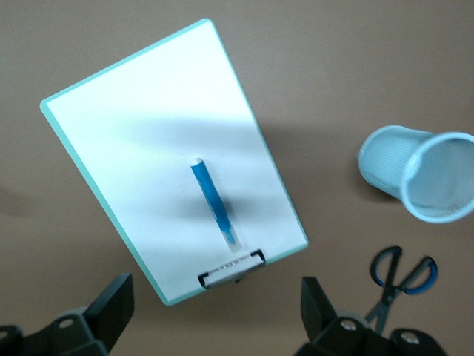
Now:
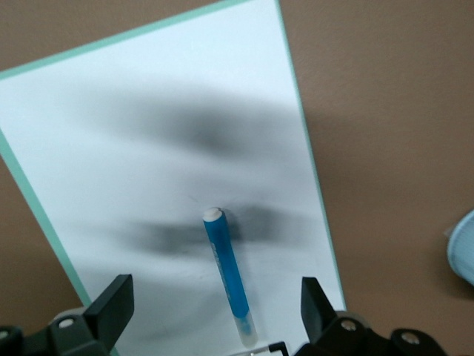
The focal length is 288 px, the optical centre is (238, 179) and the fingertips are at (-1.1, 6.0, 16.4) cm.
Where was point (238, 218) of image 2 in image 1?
[213, 163]
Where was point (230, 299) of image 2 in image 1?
[217, 218]
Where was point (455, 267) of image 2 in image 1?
[366, 178]
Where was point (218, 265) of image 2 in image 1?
[205, 195]
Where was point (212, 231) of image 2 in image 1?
[198, 172]
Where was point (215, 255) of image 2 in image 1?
[202, 189]
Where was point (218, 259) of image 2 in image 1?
[204, 191]
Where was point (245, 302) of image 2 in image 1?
[227, 219]
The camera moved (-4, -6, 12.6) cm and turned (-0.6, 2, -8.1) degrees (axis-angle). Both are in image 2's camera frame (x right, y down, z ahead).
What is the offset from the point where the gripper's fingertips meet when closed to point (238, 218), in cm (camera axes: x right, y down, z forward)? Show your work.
Match in image 1: (213, 163)
Lens distortion: small
With the camera's turn undone = (213, 163) rotated by (0.6, -2, 8.1) degrees = (206, 156)
Parallax in y = 156 - 218 = -62 px
Pixels from centre = 156 - 179 = -23 px
Depth = (focal length * move down - pixels from centre * move ahead) / parallax = (288 * (-6) - (-23) * 12.6) / (-62) = (-1728 - (-289.8)) / (-62) = -1438.2 / (-62) = 23.2 cm
Right of the camera = (x - centre x) * depth / focal length = (238 - 238) * 23.2 / 288 = 0.0 cm
Down from the camera = (y - centre y) * depth / focal length = (218 - 179) * 23.2 / 288 = 3.1 cm
From the fingertips = (right, down, depth) - fingertips = (0.0, 3.1, 23.2) - (-1.1, 6.0, 16.4) = (1.1, -2.9, 6.8) cm
Between the fingers? no
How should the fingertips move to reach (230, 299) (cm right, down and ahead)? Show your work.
Match in image 1: (217, 218)
Lens distortion: small
With the camera's turn undone = (217, 218) rotated by (0.6, -2, 8.1) degrees = (202, 211)
Parallax in y = 211 - 299 = -88 px
Pixels from centre = 211 - 179 = 32 px
Depth = (focal length * move down - pixels from centre * move ahead) / parallax = (288 * (-6) - 32 * 12.6) / (-88) = (-1728 - 403.2) / (-88) = -2131.2 / (-88) = 24.2 cm
Right of the camera = (x - centre x) * depth / focal length = (230 - 238) * 24.2 / 288 = -0.7 cm
Down from the camera = (y - centre y) * depth / focal length = (299 - 179) * 24.2 / 288 = 10.1 cm
From the fingertips = (right, down, depth) - fingertips = (-0.7, 10.1, 24.2) - (-1.1, 6.0, 16.4) = (0.4, 4.1, 7.8) cm
Between the fingers? no
